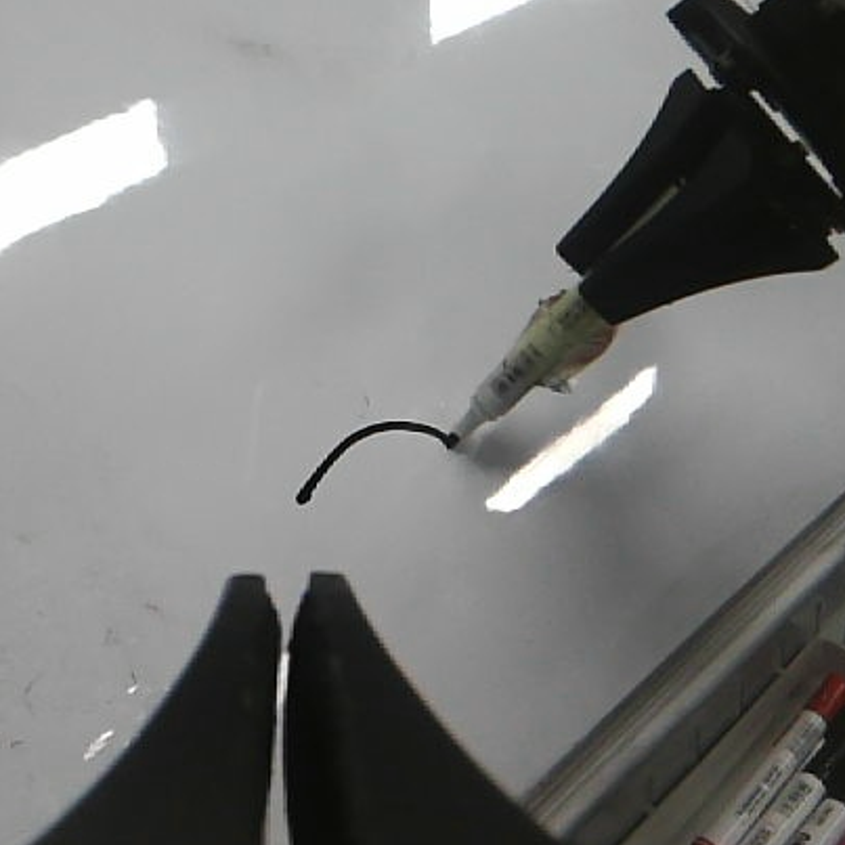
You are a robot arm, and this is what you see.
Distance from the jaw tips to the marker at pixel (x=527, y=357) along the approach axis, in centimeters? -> 24.4 centimeters
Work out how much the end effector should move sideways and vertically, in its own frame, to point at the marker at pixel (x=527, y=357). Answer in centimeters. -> 9.0 centimeters right; 5.7 centimeters down
